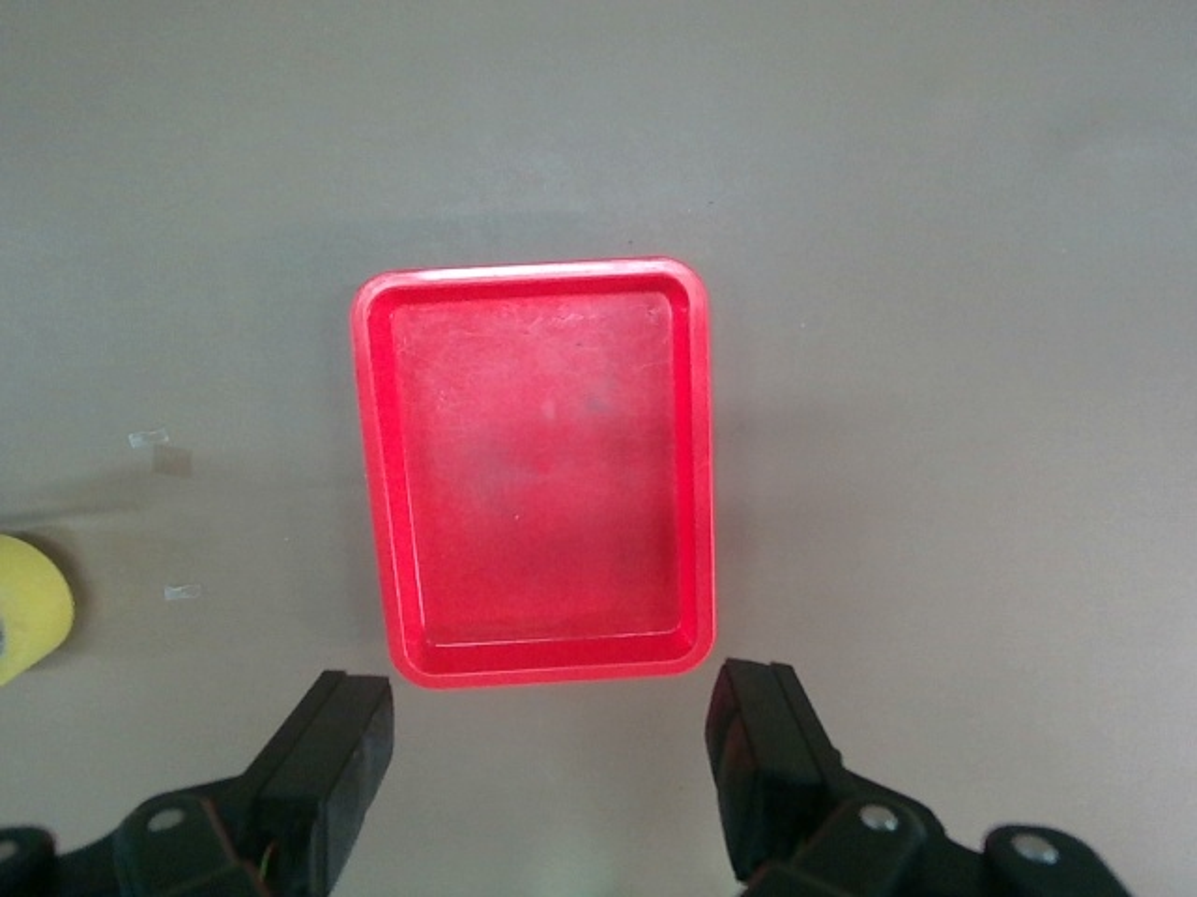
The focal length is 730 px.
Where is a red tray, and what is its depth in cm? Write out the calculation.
Pixel: (533, 397)
Edge pixels: (526, 267), (549, 681)
Apparent span = √((549 - 526)² + (681 - 267)²) = 415 px
Physical span ≈ 33.0 cm
Distance from the camera = focal length × physical span / apparent span = 730 × 33.0 / 415 = 58.0 cm
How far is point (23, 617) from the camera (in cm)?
53.6
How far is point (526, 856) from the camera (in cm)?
65.8
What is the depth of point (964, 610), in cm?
61.9
